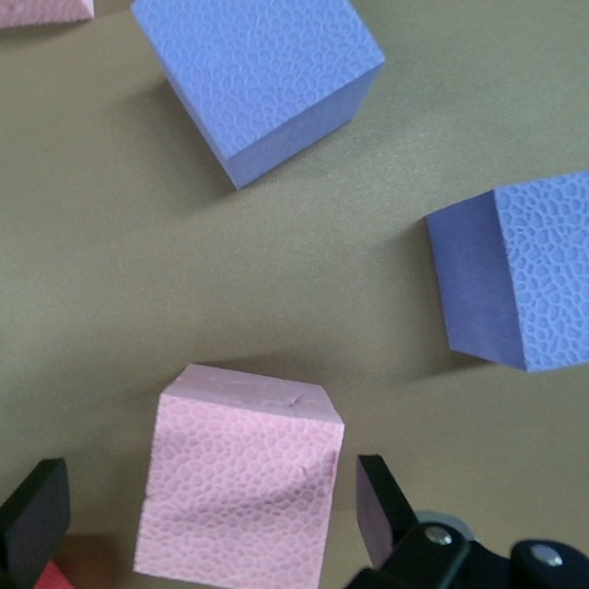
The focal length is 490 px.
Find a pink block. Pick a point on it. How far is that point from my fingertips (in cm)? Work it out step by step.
Where the fingertips would meet: at (212, 465), depth ≈ 16.4 cm
Pink block: at (246, 449), depth ≈ 15.7 cm
Ahead = object depth − fingertip depth = 15.7 − 16.4 = -0.7 cm
Right of the fingertips ≈ 1.1 cm
Down from the fingertips ≈ -0.8 cm
Straight-line distance = √(ahead² + right² + down²) = √((-0.7)² + 1.1² + (-0.8)²) = 1.5 cm
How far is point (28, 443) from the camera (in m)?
0.222
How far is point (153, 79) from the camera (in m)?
0.217
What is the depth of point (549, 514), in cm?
21.5
